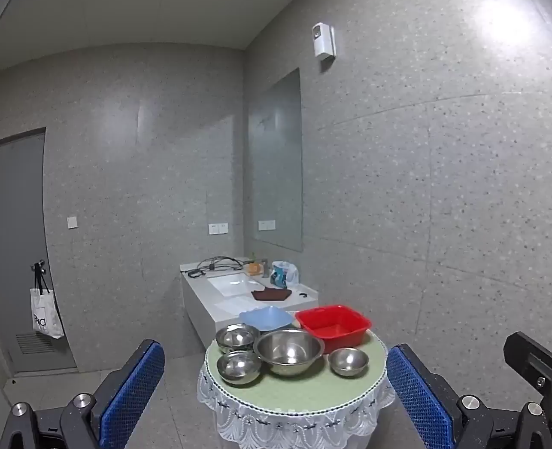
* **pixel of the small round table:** (x=308, y=396)
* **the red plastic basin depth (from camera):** 0.95 meters
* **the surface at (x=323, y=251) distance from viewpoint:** 1.40 meters
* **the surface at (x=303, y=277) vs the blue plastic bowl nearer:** the blue plastic bowl
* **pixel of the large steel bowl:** (x=288, y=350)
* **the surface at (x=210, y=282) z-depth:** 1.82 meters
